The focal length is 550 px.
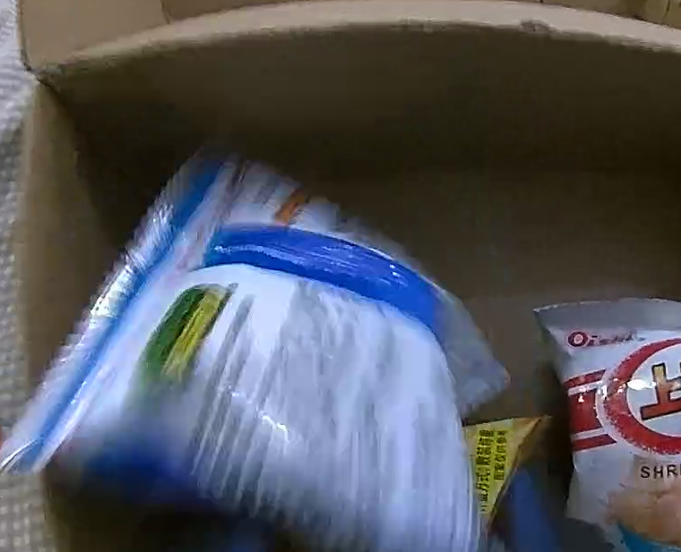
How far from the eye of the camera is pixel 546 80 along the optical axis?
0.145 m

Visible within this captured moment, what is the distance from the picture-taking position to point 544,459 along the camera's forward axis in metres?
0.153

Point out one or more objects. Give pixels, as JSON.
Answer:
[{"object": "blue bag", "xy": [282, 386]}]

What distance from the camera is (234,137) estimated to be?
163 mm

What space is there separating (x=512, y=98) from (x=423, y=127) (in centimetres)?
3.1

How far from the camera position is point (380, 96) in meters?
0.150

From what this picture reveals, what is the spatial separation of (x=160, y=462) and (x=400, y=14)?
108 millimetres

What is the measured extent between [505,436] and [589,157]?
0.406ft

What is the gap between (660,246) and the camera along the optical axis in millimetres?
220

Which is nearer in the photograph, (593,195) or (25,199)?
(25,199)

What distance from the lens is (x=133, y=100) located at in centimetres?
13.2

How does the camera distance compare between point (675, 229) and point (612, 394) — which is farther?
point (675, 229)

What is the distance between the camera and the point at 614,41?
12.4 centimetres

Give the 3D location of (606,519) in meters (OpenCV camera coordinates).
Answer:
(0.072, 0.066, 0.127)

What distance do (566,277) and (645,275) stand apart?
4.1 centimetres

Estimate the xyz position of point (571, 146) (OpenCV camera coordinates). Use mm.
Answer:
(87, -51, 194)

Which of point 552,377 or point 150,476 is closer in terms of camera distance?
point 150,476

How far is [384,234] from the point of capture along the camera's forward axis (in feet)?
0.702
